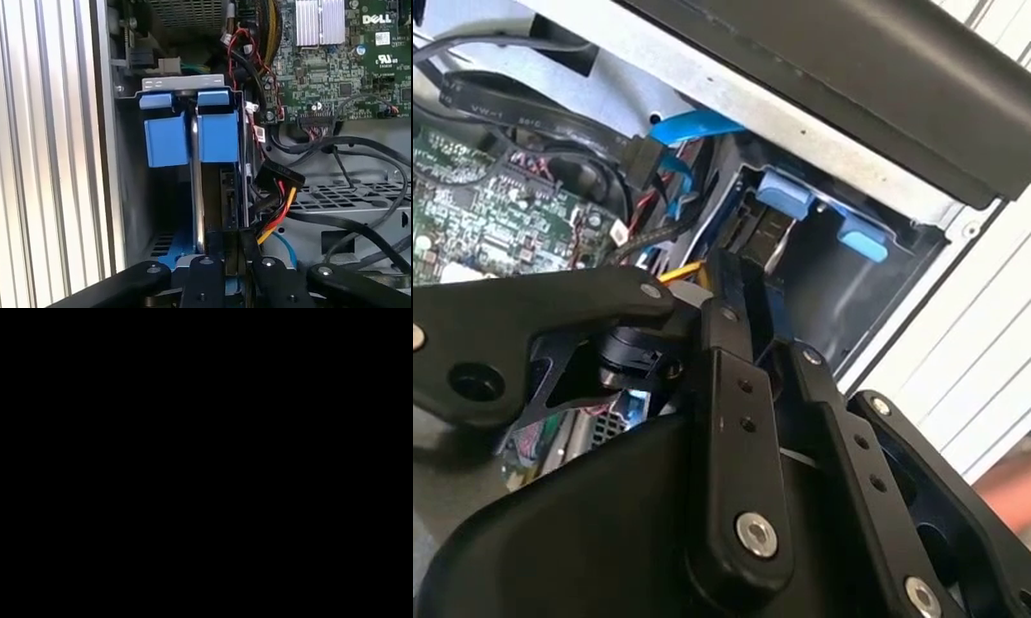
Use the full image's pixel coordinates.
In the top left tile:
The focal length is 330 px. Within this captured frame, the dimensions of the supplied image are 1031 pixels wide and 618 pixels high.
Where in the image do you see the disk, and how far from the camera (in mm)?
[198, 188], 188 mm

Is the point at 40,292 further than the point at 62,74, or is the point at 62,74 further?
the point at 40,292

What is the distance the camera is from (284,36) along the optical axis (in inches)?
11.91

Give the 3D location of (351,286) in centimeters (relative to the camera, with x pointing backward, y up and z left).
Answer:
(-9.2, -3.7, -4.1)

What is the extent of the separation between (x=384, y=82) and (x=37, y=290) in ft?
1.352

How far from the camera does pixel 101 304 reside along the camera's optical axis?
8.4cm

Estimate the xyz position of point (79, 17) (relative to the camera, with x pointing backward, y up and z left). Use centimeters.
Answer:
(-32.5, 13.9, 12.8)

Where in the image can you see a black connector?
(275, 177)

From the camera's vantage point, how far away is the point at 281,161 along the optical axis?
1.069 ft

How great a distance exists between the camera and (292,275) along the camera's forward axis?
9.8 cm

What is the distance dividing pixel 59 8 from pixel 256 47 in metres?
0.212

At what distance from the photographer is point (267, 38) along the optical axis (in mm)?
244

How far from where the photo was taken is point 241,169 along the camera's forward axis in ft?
0.615

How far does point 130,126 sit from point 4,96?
220mm

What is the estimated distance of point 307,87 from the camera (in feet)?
1.008

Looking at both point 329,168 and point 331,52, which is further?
point 329,168

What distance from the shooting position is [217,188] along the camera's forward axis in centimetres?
18.6

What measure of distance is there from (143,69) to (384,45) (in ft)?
0.774

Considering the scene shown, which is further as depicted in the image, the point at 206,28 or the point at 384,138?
the point at 384,138
